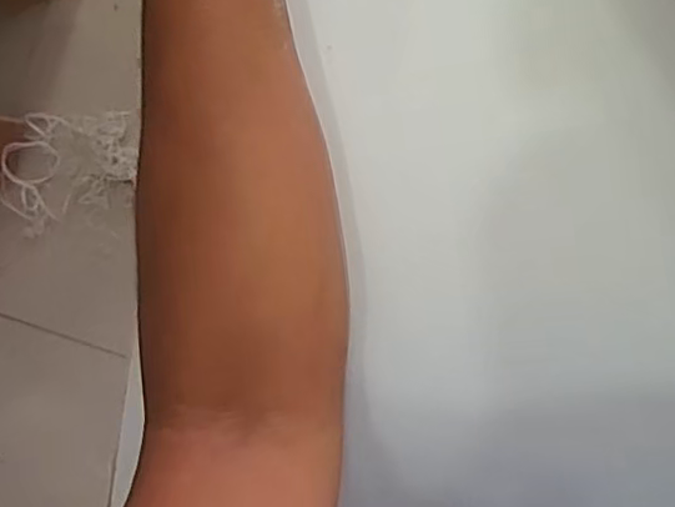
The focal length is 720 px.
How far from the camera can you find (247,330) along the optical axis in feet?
0.91

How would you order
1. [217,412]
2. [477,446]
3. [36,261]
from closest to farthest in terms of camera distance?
1. [217,412]
2. [477,446]
3. [36,261]

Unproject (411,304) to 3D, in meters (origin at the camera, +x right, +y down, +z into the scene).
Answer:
(0.035, 0.024, 0.346)

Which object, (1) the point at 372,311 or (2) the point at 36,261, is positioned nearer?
(1) the point at 372,311

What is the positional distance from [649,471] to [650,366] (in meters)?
0.05

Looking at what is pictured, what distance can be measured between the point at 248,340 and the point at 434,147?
126mm

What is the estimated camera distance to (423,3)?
320 mm

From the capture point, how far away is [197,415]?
272 millimetres

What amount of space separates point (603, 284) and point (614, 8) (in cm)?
12.4

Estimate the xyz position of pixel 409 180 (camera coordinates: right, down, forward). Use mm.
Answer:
(34, -34, 335)

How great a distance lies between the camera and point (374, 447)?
0.36 m

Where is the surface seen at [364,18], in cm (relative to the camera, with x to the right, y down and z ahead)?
(1.2, -10.6, 32.2)

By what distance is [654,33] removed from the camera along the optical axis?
1.004ft

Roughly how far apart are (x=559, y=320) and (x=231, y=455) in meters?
0.17

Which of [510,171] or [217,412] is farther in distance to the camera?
[510,171]

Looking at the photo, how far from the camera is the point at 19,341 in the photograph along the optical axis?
2.717ft

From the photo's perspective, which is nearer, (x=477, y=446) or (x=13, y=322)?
(x=477, y=446)

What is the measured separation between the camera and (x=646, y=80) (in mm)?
312

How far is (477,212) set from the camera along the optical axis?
33.6 centimetres

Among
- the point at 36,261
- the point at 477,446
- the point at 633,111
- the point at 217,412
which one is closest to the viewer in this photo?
the point at 217,412

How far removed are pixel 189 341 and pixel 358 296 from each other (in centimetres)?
10.1

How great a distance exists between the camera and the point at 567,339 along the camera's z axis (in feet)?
1.13

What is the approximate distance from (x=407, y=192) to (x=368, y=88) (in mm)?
51
